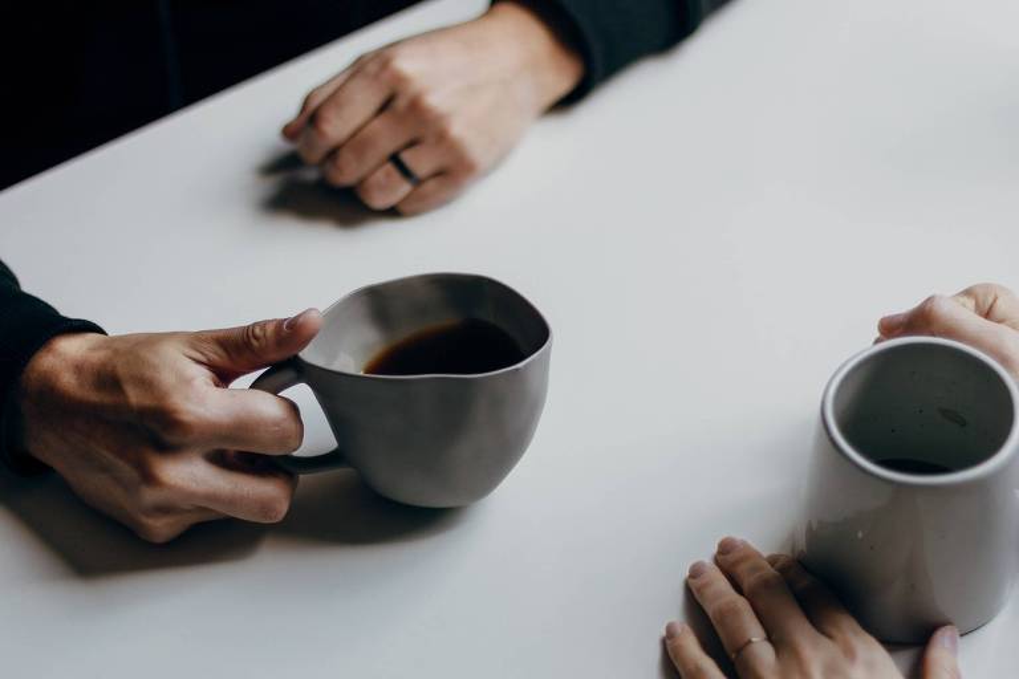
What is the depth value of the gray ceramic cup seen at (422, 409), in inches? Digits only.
25.3
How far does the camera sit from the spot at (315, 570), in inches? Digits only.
27.1
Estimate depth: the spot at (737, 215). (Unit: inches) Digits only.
32.9
